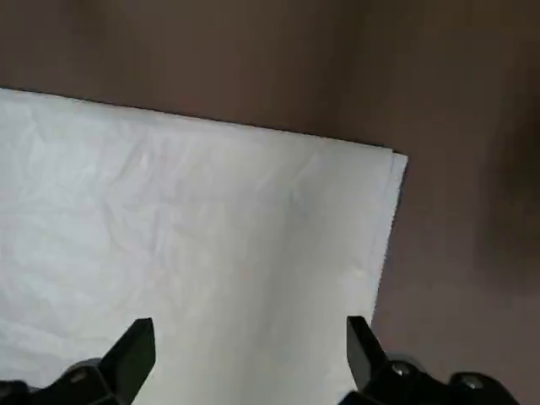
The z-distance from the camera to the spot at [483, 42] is 450 mm.
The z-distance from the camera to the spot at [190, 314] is 507 mm.
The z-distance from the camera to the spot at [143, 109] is 481 mm.
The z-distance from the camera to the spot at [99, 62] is 478 mm.
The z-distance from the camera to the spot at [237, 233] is 493 mm.
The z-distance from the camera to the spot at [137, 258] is 504 mm.
